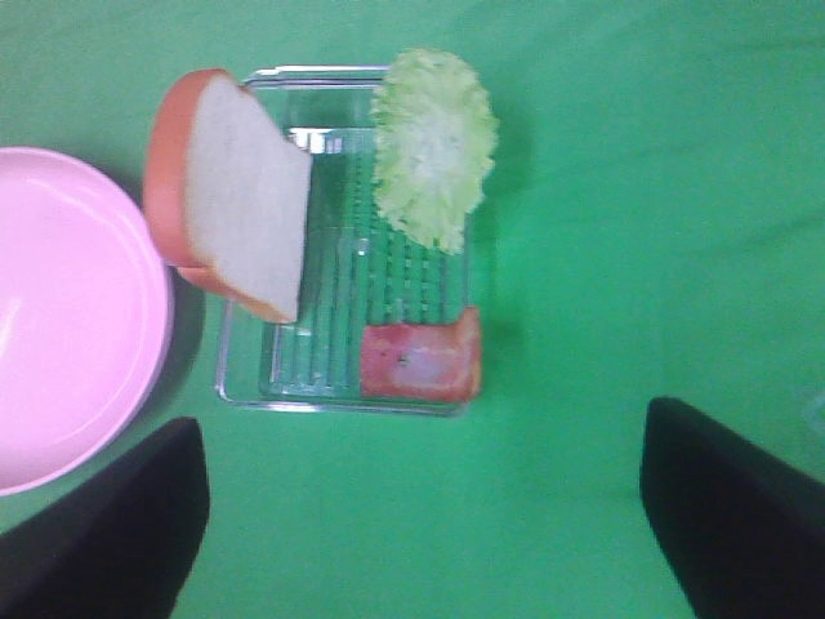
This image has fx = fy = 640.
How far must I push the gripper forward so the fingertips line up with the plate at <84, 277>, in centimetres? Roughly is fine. 27 cm
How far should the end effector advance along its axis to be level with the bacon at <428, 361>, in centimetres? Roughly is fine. 23 cm
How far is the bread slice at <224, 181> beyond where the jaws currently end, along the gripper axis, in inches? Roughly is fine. 8 in
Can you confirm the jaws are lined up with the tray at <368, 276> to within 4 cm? no
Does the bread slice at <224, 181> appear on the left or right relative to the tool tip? left
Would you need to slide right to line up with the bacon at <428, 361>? yes
